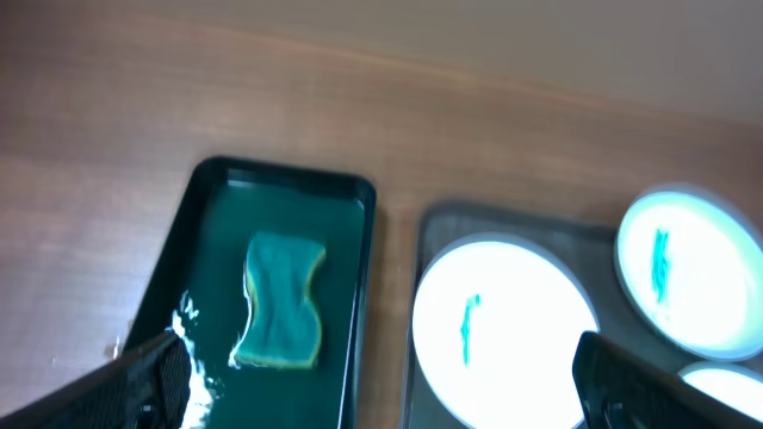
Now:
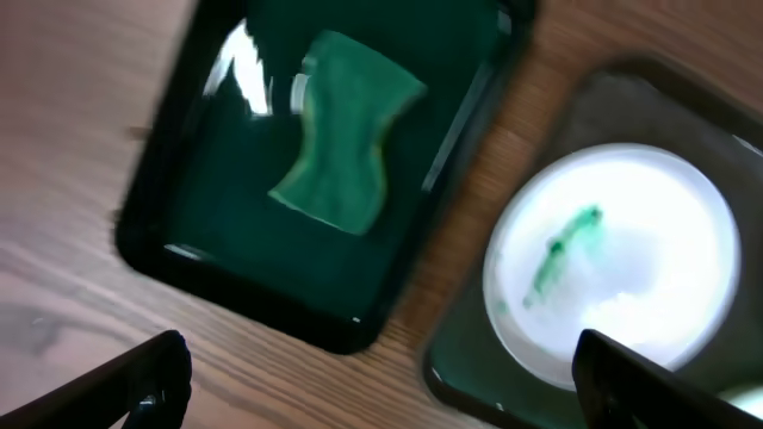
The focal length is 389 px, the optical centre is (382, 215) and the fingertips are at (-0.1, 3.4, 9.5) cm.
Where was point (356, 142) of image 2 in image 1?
[291, 295]
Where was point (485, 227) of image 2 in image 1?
[405, 332]
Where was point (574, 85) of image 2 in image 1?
[417, 227]
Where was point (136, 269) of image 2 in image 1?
out of view
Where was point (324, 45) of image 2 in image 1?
[253, 240]
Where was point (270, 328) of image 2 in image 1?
out of view
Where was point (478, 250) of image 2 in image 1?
[406, 350]
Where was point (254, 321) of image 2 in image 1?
out of view
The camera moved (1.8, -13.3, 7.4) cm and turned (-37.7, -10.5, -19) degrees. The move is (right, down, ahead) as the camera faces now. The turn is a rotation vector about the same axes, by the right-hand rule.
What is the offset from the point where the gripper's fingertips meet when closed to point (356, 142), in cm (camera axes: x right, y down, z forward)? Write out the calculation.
Match in image 1: (291, 295)
Lens distortion: small
Corrected for the turn = (291, 295) rotated by (37.7, 10.5, 19) degrees = (383, 4)
Shift in y = 4 - 142 = -138 px
Pixels from centre = 4 - 215 = -211 px
Depth = (focal length · move down - pixels from centre · move ahead) / shift = (389 · (-13.3) - (-211) · 7.4) / (-138) = (-5173.7 - (-1561.4)) / (-138) = -3612.3 / (-138) = 26.2 cm
Right of the camera = (x - centre x) · depth / focal length = (356 - 382) · 26.2 / 389 = -1.8 cm
Down from the camera = (y - centre y) · depth / focal length = (142 - 215) · 26.2 / 389 = -4.9 cm
Offset = (right, down, depth) - fingertips = (-1.8, -4.9, 26.2) - (-0.1, 3.4, 9.5) = (-1.7, -8.3, 16.7) cm
Between the fingers? no
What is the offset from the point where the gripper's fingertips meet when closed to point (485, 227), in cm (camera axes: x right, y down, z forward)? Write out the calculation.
Match in image 1: (405, 332)
Lens distortion: small
Corrected for the turn = (405, 332) rotated by (37.7, 10.5, 19) degrees = (484, 84)
Shift in y = 84 - 227 = -143 px
Pixels from centre = 84 - 215 = -131 px
Depth = (focal length · move down - pixels from centre · move ahead) / shift = (389 · (-13.3) - (-131) · 7.4) / (-143) = (-5173.7 - (-969.4)) / (-143) = -4204.3 / (-143) = 29.4 cm
Right of the camera = (x - centre x) · depth / focal length = (485 - 382) · 29.4 / 389 = 7.8 cm
Down from the camera = (y - centre y) · depth / focal length = (227 - 215) · 29.4 / 389 = 0.9 cm
Offset = (right, down, depth) - fingertips = (7.8, 0.9, 29.4) - (-0.1, 3.4, 9.5) = (7.9, -2.5, 19.9) cm
Between the fingers? no
